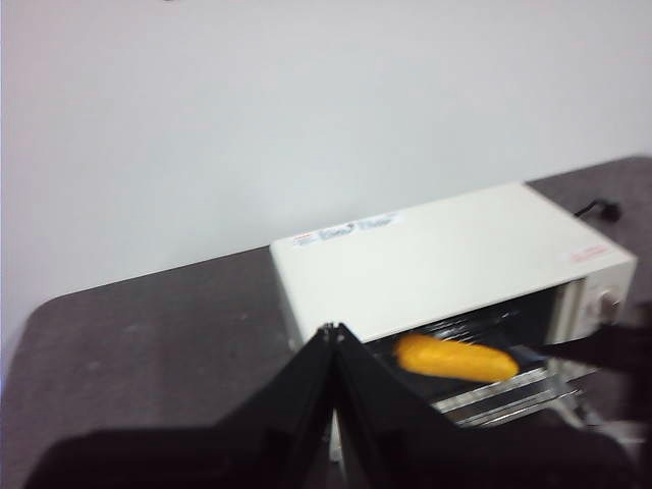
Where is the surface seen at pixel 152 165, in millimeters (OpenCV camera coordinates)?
(-314, -138, 803)

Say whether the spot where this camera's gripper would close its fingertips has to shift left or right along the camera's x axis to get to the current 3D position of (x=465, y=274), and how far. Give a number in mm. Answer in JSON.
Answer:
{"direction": "right", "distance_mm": 138}

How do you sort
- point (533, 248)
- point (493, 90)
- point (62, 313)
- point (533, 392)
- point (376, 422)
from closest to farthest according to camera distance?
point (376, 422) < point (533, 248) < point (533, 392) < point (62, 313) < point (493, 90)

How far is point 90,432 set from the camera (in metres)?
0.616

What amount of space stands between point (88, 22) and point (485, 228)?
631 millimetres

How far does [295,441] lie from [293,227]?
88.2 centimetres

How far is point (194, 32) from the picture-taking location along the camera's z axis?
2.356 ft

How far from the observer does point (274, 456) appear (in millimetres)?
61

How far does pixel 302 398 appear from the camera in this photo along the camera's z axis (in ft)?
0.286

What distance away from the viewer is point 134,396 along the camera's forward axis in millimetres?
658

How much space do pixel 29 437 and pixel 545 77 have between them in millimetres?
1071

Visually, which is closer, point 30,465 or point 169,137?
point 30,465

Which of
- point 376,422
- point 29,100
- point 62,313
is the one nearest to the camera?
point 376,422

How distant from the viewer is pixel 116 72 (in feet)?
2.355

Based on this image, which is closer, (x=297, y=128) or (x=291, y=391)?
(x=291, y=391)

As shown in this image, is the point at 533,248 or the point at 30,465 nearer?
the point at 533,248

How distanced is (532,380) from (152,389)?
51.3cm

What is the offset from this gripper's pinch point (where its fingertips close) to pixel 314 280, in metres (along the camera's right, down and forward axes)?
(-0.023, 0.009, 0.385)

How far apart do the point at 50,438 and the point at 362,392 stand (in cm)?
68.8

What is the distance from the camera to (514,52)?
88.7 centimetres

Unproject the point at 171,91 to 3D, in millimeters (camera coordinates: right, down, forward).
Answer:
(-263, -250, 752)

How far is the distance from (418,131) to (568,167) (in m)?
0.414

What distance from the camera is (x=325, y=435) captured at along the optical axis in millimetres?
104

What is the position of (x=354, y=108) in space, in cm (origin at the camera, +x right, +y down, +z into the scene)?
(3.7, -25.2, 85.3)

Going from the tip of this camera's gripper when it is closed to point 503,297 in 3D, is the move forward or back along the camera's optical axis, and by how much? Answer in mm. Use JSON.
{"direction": "forward", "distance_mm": 332}

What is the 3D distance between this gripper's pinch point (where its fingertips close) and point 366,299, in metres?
0.355

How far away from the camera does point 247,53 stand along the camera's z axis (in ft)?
2.476
